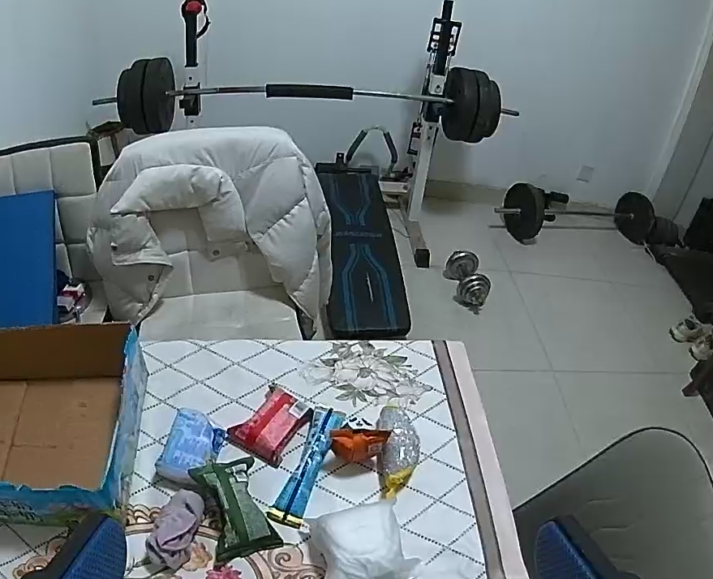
Q: Distance of the white bag @ (358, 547) from the lens? Measure in m.
A: 0.482
Q: Check whether the distance from the camera to the grey chair @ (625, 523) exceeds 1.4 m. Write 1 for yes and 0 for no.
A: 0
Q: Compute the depth of the lilac cloth @ (175, 527) in camera coordinates. Measure in m.
A: 0.481
